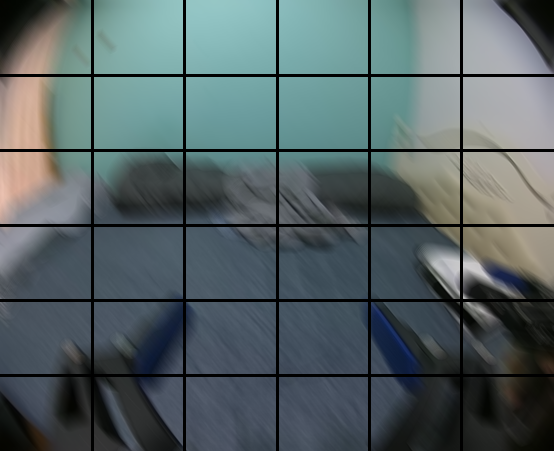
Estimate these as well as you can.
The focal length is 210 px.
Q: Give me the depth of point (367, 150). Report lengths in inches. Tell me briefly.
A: From the lens, point (367, 150) is about 52.1 inches away.
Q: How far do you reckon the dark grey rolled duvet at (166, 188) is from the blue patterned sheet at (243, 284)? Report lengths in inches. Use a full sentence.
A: The vector from the dark grey rolled duvet at (166, 188) to the blue patterned sheet at (243, 284) has a length of 25.3 inches.
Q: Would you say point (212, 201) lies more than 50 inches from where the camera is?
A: No.
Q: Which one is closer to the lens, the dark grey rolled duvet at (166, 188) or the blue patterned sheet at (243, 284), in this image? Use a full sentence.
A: Between the dark grey rolled duvet at (166, 188) and the blue patterned sheet at (243, 284), the one that comes first in depth is the blue patterned sheet.
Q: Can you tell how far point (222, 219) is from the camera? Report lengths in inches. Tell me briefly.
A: The picture puts point (222, 219) at a depth of 36.4 inches.
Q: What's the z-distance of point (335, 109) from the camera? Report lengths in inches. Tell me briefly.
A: The z-distance from the camera to point (335, 109) is 46.0 inches.
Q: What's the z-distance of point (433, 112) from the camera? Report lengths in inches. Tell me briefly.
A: The z-distance from the camera to point (433, 112) is 37.1 inches.
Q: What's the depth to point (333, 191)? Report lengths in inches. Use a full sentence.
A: From where the picture was taken, point (333, 191) is about 41.9 inches away.
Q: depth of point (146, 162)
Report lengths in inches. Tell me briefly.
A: The range from the camera to point (146, 162) is 38.3 inches.
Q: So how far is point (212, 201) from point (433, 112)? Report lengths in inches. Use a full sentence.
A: Measured in 3D, the distance from point (212, 201) to point (433, 112) is 58.3 inches.
